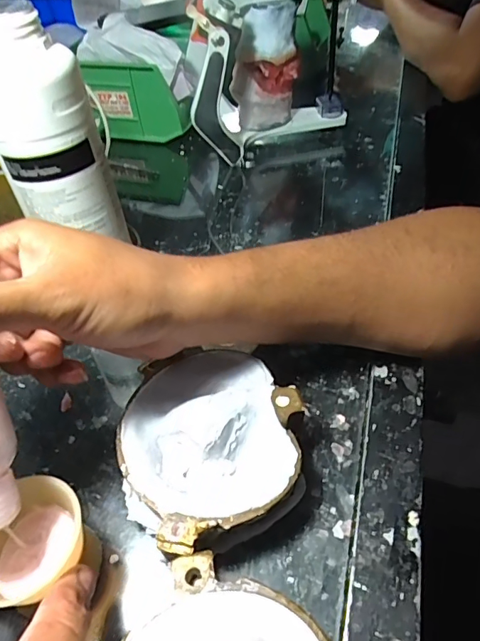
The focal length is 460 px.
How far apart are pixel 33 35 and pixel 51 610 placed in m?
0.286

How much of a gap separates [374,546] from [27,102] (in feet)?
1.016

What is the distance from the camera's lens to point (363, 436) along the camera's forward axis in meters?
0.272

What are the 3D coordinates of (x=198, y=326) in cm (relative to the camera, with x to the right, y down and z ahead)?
(-2.1, 0.3, 23.7)

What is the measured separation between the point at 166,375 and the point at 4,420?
0.320 ft

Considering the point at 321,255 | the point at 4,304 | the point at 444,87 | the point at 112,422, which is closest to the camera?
the point at 4,304

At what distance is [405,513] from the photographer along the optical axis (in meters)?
0.236

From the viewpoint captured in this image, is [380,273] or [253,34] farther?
[253,34]

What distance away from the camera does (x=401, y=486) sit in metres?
0.246

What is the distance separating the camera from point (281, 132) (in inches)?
20.79

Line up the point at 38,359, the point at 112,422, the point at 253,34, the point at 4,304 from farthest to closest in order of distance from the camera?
the point at 253,34 > the point at 112,422 > the point at 38,359 > the point at 4,304

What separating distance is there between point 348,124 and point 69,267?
1.503ft

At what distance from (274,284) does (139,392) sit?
0.328 feet

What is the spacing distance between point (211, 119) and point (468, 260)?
0.977ft

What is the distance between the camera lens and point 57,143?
0.936ft

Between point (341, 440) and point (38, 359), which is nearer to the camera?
point (38, 359)

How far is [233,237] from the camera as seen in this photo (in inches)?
16.30

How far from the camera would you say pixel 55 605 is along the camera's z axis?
16.8 centimetres

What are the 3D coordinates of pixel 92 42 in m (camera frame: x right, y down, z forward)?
(-0.167, -0.314, 0.521)

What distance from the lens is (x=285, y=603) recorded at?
0.609ft

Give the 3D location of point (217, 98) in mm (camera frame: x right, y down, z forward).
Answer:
(-21, -216, 446)

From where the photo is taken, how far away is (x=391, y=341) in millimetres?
278
